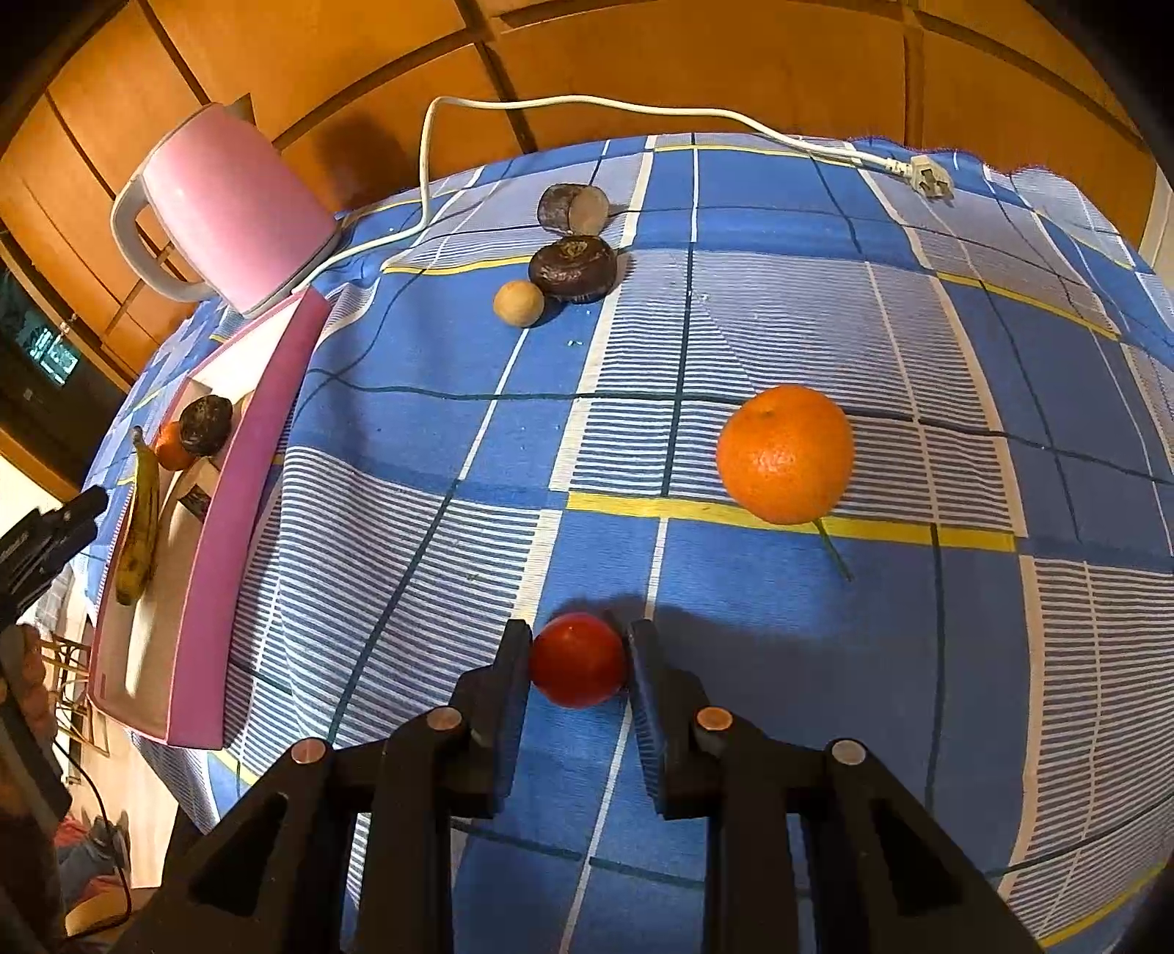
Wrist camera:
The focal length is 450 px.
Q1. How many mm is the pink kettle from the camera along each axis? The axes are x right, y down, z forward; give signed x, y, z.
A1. (-303, -255, 282)

